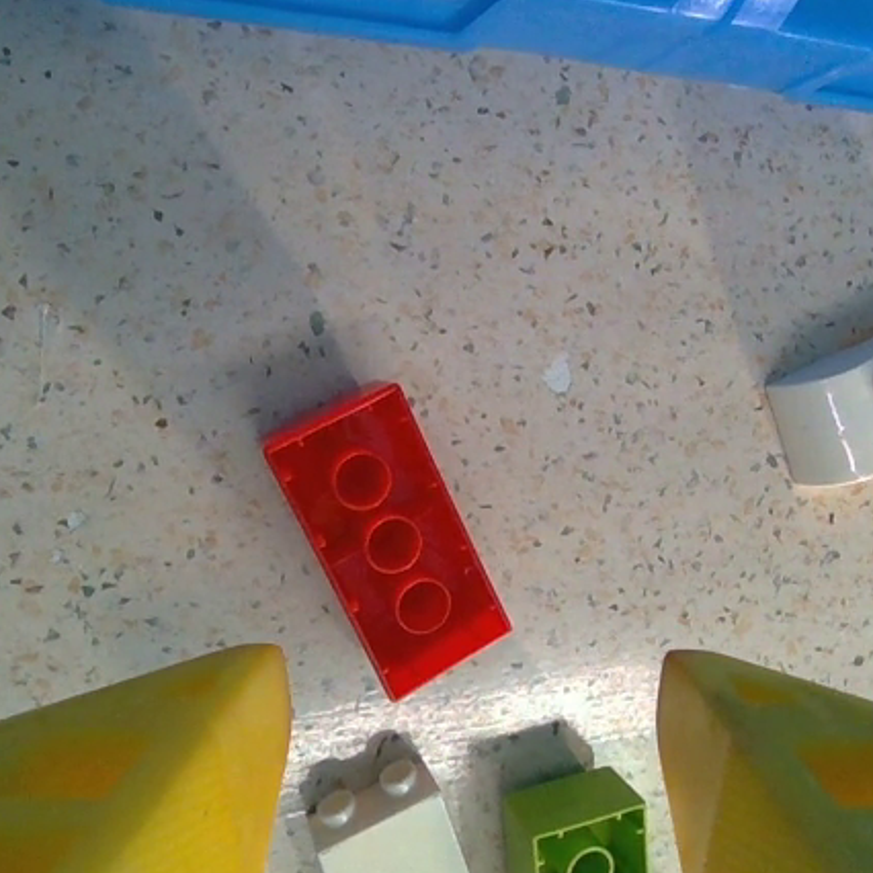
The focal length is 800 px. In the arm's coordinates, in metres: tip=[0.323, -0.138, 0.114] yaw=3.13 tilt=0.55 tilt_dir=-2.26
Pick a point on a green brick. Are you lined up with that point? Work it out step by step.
Green brick: at (576, 841)
Going straight down, the gripper lands at: (336, 542)
Offset right in the picture ≈ 0.060 m
Offset up in the picture ≈ -0.081 m
Picture right, in the arm's axes = (cos(yaw), sin(yaw)) = (cos(3.13), sin(3.13)) = (-1.000, 0.012)
Picture up, in the arm's axes = (-sin(yaw), cos(yaw)) = (-0.012, -1.000)
Move = offset right * picture right + offset up * picture up = 0.060 * (-1.000, 0.012) + (-0.081) * (-0.012, -1.000) = (-0.059, 0.082) m
New position = tip + move = (0.323, -0.138) + (-0.059, 0.082) = (0.264, -0.056) m
Distance to move = sqrt((-0.059)^2 + 0.082^2) = 0.101 m
Lined up (within 0.02 m)? 0.101 >= 0.02, so no
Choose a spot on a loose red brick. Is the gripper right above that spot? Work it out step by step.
Loose red brick: at (388, 539)
Going straight down, the gripper lands at: (336, 542)
Offset right in the picture ≈ 0.012 m
Offset up in the picture ≈ -0.001 m
Picture right, in the arm's axes = (cos(yaw), sin(yaw)) = (cos(3.13), sin(3.13)) = (-1.000, 0.012)
Picture up, in the arm's axes = (-sin(yaw), cos(yaw)) = (-0.012, -1.000)
Move = offset right * picture right + offset up * picture up = 0.012 * (-1.000, 0.012) + (-0.001) * (-0.012, -1.000) = (-0.012, 0.001) m
New position = tip + move = (0.323, -0.138) + (-0.012, 0.001) = (0.311, -0.137) m
Distance to move = sqrt((-0.012)^2 + 0.001^2) = 0.012 m
Lined up (within 0.02 m)? 0.012 < 0.02, so yes
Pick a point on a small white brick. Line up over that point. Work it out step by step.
Small white brick: at (390, 830)
Going straight down, the gripper lands at: (336, 542)
Offset right in the picture ≈ 0.014 m
Offset up in the picture ≈ -0.072 m
Picture right, in the arm's axes = (cos(yaw), sin(yaw)) = (cos(3.13), sin(3.13)) = (-1.000, 0.012)
Picture up, in the arm's axes = (-sin(yaw), cos(yaw)) = (-0.012, -1.000)
Move = offset right * picture right + offset up * picture up = 0.014 * (-1.000, 0.012) + (-0.072) * (-0.012, -1.000) = (-0.013, 0.072) m
New position = tip + move = (0.323, -0.138) + (-0.013, 0.072) = (0.310, -0.066) m
Distance to move = sqrt((-0.013)^2 + 0.072^2) = 0.073 m
Lined up to begin with (within 0.02 m)? 0.073 >= 0.02, so no
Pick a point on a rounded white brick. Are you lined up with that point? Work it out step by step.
Rounded white brick: at (867, 400)
Going straight down, the gripper lands at: (336, 542)
Offset right in the picture ≈ 0.145 m
Offset up in the picture ≈ 0.028 m
Picture right, in the arm's axes = (cos(yaw), sin(yaw)) = (cos(3.13), sin(3.13)) = (-1.000, 0.012)
Picture up, in the arm's axes = (-sin(yaw), cos(yaw)) = (-0.012, -1.000)
Move = offset right * picture right + offset up * picture up = 0.145 * (-1.000, 0.012) + 0.028 * (-0.012, -1.000) = (-0.145, -0.026) m
New position = tip + move = (0.323, -0.138) + (-0.145, -0.026) = (0.178, -0.164) m
Distance to move = sqrt((-0.145)^2 + (-0.026)^2) = 0.147 m
Lined up (within 0.02 m)? 0.147 >= 0.02, so no
